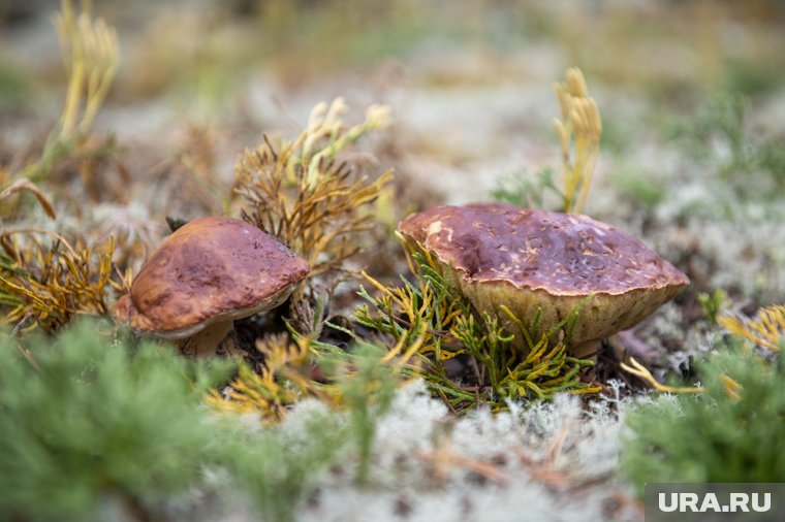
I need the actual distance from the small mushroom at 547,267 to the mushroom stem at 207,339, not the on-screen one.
14.2 centimetres.
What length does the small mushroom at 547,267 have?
11.4 centimetres.
